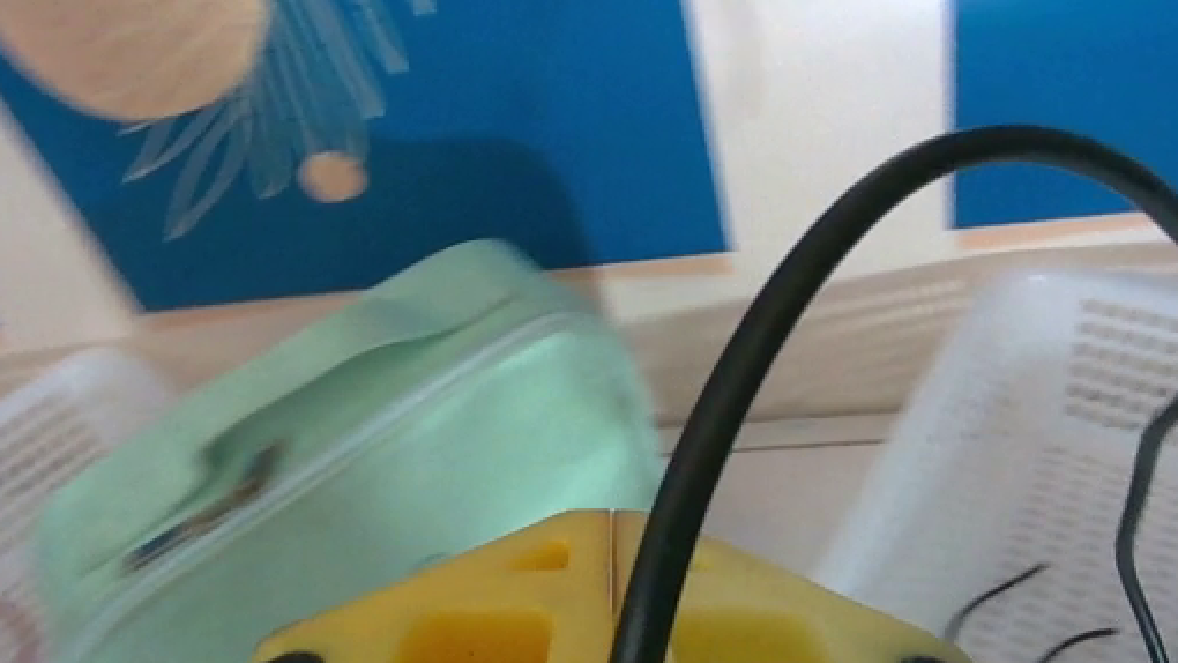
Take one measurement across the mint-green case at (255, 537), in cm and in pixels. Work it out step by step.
Real size ≈ 23.7 cm
Endpoints: (53, 649), (615, 339)
Size in the image = √((615 - 53)² + (649 - 339)²) = 642 px
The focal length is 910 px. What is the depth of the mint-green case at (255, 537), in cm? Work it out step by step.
Depth = focal length · real size / size in the image = 910 · 23.7 / 642 = 33.6 cm
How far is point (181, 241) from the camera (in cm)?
58.7
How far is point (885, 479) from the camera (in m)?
0.424
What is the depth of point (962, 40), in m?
0.446
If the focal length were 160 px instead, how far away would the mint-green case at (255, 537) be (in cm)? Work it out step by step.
Depth = focal length · real size / size in the image = 160 · 23.7 / 642 = 5.9 cm
